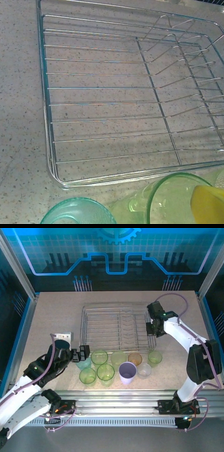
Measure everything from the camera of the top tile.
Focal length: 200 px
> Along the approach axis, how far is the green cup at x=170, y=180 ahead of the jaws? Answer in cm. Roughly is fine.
7 cm
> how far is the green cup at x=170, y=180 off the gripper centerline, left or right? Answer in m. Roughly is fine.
right 0.07 m
